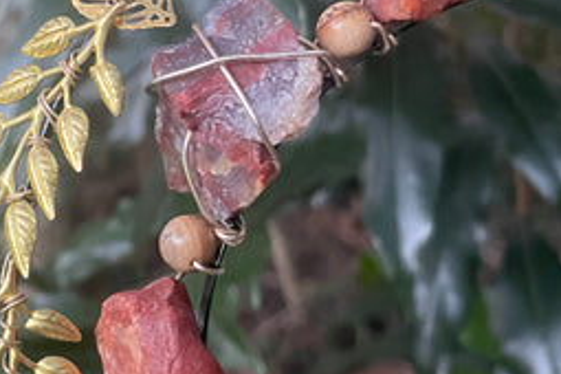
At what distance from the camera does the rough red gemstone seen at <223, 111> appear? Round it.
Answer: approx. 17 centimetres
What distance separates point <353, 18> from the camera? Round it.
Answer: approx. 17 centimetres
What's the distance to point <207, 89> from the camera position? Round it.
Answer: approx. 17 centimetres
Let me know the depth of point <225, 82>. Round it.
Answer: approx. 17 centimetres
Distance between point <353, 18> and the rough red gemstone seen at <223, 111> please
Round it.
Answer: approx. 2 centimetres
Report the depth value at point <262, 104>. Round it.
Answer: approx. 17 centimetres
